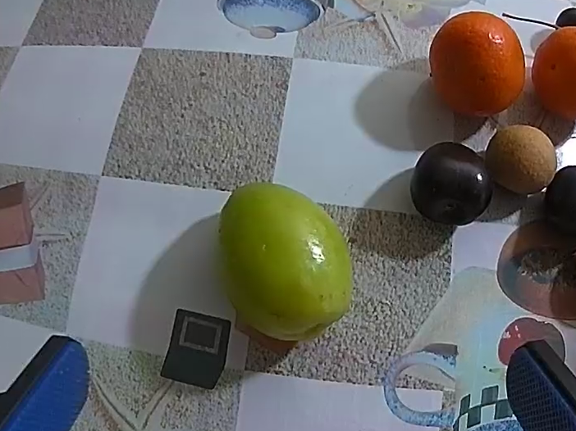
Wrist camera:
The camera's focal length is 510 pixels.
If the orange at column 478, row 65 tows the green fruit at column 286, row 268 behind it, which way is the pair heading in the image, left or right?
right
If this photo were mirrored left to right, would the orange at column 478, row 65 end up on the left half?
yes
